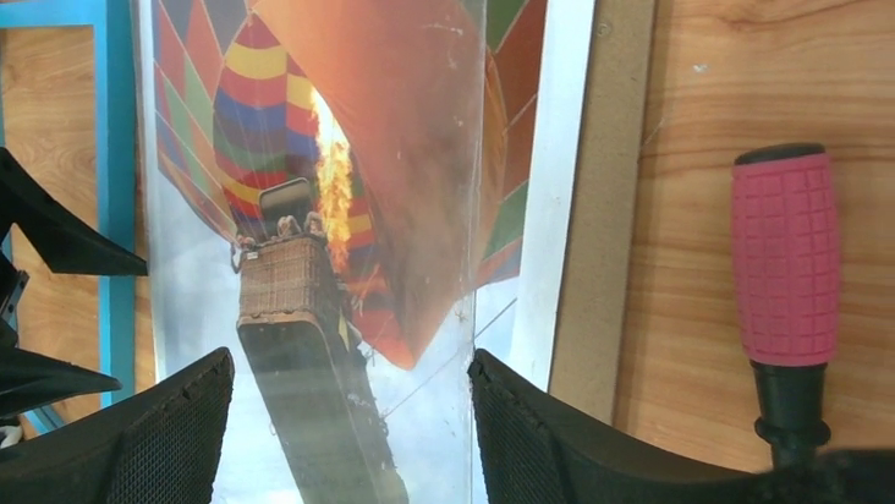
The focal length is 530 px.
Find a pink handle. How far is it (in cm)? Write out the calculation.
Location: (785, 213)
Opposite edges: (780, 145), (791, 366)
Size in the image = sqrt((791 - 780)^2 + (366 - 145)^2) = 221 px
True size: about 5.4 cm
Distance from the camera = focal length * true size / size in the image = 530 * 5.4 / 221 = 13.0 cm
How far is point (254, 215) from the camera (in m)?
0.293
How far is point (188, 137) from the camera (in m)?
0.323
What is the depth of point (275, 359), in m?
0.299
